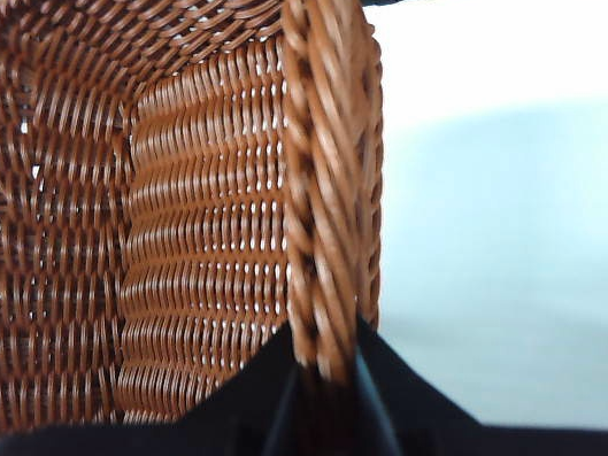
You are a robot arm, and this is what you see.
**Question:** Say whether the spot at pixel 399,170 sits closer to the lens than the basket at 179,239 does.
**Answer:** No.

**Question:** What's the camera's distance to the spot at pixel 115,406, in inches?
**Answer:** Its depth is about 9.8 inches.

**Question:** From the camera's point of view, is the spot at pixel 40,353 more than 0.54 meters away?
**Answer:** No.

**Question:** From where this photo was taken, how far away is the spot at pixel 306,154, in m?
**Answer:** I'd estimate 0.111 meters.

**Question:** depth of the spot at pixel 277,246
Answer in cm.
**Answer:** Close to 19.8 centimeters.

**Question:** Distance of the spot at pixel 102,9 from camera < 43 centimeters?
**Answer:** Yes.

